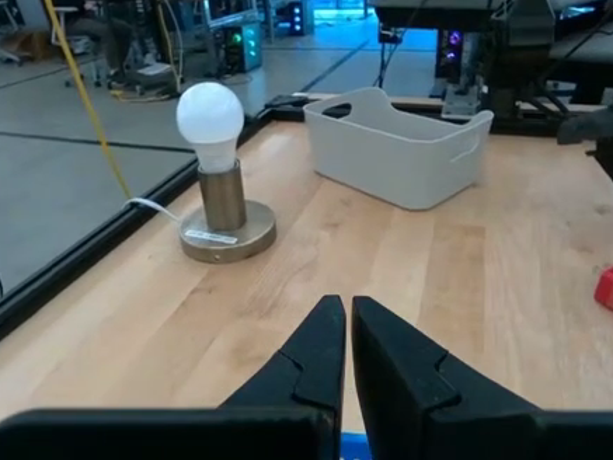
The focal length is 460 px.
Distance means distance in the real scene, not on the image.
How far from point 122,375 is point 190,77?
14.470 feet

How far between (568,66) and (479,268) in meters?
0.677

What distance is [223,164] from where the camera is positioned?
1.362 feet

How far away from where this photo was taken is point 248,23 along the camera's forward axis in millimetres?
4317

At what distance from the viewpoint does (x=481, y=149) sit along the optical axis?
1.709 ft

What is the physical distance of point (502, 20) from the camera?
1.997 feet

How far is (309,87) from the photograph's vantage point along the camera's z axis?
142.31 inches

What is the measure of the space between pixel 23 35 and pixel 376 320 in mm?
6234

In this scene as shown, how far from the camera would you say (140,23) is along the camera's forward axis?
12.678 feet

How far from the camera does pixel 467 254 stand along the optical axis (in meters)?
0.427

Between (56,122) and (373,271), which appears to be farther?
(56,122)

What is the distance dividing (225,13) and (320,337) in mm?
4957

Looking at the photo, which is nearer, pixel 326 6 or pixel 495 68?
pixel 495 68

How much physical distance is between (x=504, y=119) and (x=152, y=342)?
23.50 inches

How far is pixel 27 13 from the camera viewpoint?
491.8 centimetres

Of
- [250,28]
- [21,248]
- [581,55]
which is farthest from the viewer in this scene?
[250,28]

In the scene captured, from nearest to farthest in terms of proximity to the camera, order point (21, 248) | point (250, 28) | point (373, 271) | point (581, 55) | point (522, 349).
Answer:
point (522, 349) < point (373, 271) < point (581, 55) < point (21, 248) < point (250, 28)

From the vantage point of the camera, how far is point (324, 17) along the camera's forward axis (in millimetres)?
5132

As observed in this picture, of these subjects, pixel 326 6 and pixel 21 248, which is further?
pixel 326 6

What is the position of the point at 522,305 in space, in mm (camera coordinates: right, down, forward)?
(173, 60, 363)

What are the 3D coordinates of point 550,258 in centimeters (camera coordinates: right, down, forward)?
(22.3, 2.6, 41.4)

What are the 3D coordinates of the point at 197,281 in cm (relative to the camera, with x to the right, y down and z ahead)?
(-9.9, 4.6, 41.0)

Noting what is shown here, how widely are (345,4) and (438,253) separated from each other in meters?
5.328
